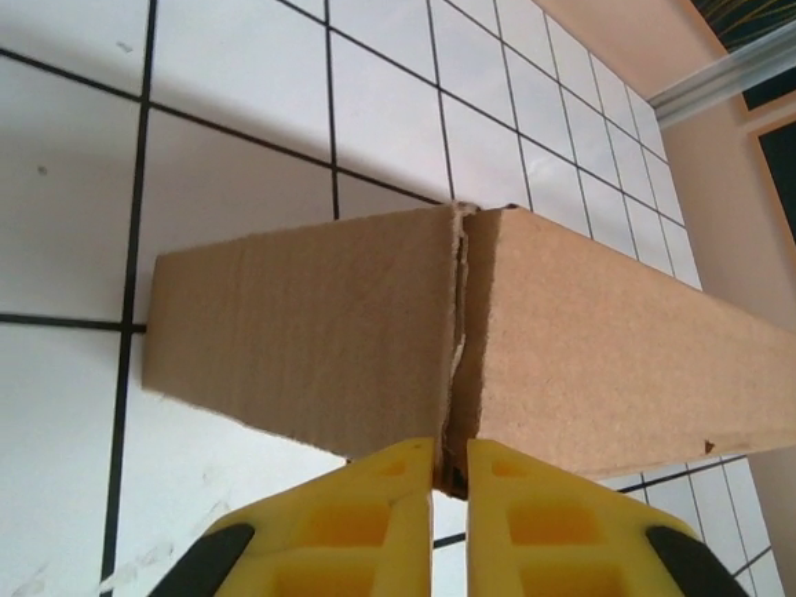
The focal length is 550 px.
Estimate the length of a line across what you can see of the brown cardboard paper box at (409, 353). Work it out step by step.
Actual span: about 24.1 cm
Endpoints: (145, 382), (750, 316)
Span in the image = sqrt((750 - 145)^2 + (382 - 316)^2) = 609 px
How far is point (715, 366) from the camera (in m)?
0.20
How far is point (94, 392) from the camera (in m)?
0.19
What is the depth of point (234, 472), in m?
0.21
